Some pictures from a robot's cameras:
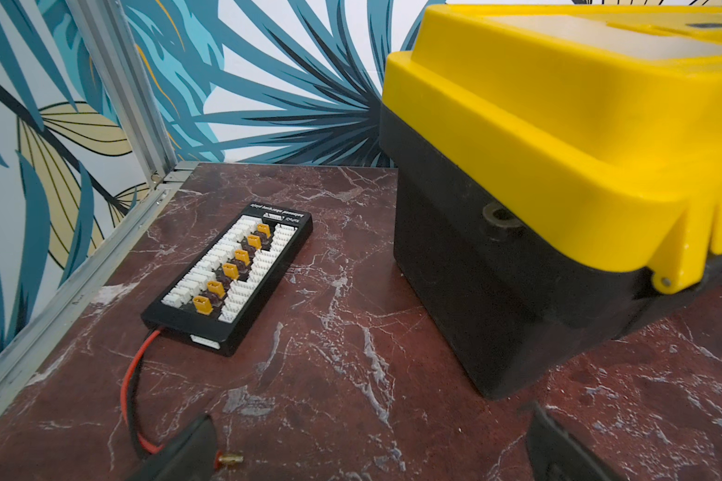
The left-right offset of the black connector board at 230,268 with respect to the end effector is 11.0 cm to the left.
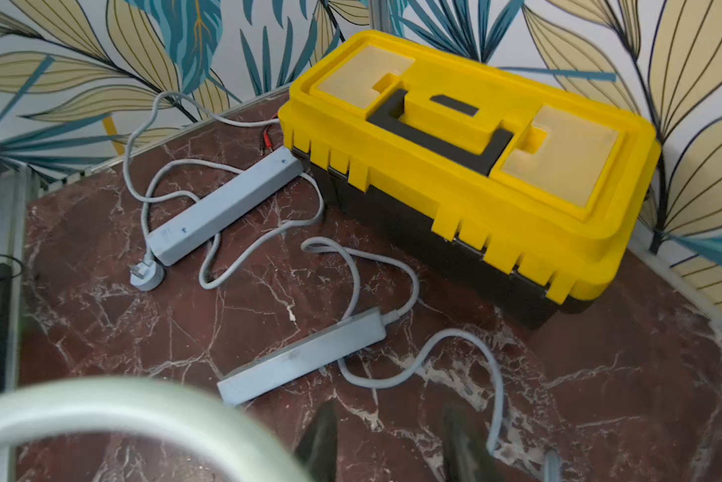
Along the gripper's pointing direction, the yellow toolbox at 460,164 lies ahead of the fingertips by 21.4 cm.
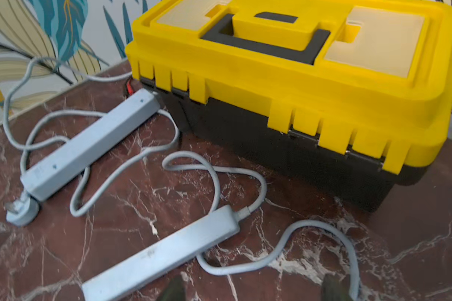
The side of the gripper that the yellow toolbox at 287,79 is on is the right.
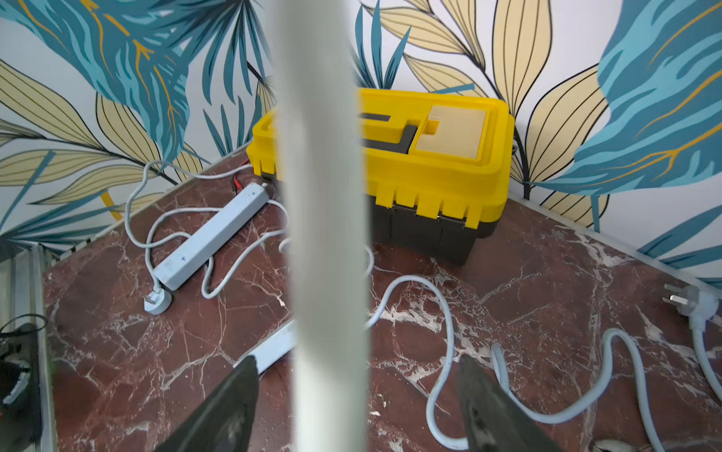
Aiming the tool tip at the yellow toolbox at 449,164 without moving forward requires 9.9 cm to the right and 1.8 cm up.
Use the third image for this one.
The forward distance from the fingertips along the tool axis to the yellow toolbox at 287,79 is 16.1 cm.
